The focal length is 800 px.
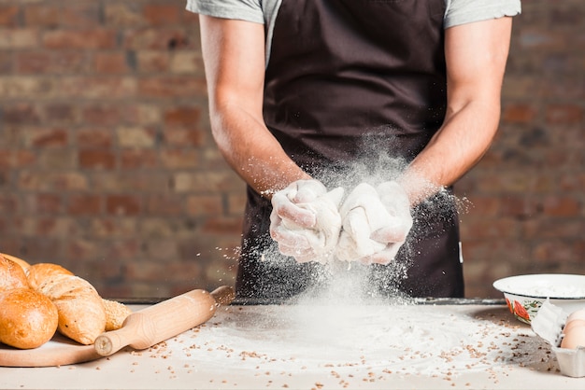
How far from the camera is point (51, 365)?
3.59 ft

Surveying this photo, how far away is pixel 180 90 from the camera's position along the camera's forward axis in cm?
276

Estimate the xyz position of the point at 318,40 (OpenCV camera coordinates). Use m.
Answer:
(0.06, -0.34, 1.74)

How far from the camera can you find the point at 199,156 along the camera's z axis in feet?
9.11

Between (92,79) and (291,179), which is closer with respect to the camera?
(291,179)

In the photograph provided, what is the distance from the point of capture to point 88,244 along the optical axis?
2834mm

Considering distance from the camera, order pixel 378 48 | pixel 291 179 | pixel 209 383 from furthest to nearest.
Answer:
1. pixel 378 48
2. pixel 291 179
3. pixel 209 383

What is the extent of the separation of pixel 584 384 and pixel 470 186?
1752mm

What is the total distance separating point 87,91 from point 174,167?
399mm

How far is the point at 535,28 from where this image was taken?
2.67 meters

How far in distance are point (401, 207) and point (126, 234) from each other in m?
1.77

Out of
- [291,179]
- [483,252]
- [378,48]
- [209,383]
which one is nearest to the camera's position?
[209,383]

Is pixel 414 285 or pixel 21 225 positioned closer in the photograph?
pixel 414 285

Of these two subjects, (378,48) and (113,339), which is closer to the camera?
(113,339)

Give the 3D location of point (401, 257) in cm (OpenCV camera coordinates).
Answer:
(23, 13, 167)

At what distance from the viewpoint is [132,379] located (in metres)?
1.04

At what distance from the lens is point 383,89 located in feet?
5.77

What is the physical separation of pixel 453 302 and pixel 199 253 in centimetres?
149

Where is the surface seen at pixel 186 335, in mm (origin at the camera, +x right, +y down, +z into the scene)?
(-167, 221, 1259)

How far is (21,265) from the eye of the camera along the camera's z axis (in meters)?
1.30

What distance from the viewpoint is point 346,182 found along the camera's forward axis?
5.16 ft

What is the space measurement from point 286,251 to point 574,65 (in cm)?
181

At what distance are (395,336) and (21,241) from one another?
1958 mm
